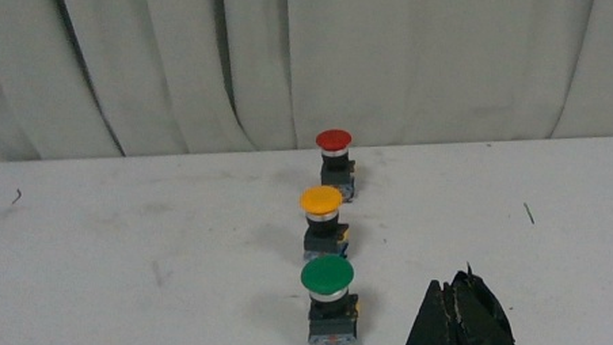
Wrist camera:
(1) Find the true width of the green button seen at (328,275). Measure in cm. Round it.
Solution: It's about 4 cm across.
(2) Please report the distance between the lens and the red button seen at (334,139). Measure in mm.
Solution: Somewhere near 575 mm.
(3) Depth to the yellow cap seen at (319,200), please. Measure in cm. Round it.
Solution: I'd estimate 47 cm.
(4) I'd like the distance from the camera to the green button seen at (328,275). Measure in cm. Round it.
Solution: About 39 cm from the camera.
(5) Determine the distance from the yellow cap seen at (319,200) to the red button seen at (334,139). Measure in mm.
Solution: Somewhere around 119 mm.
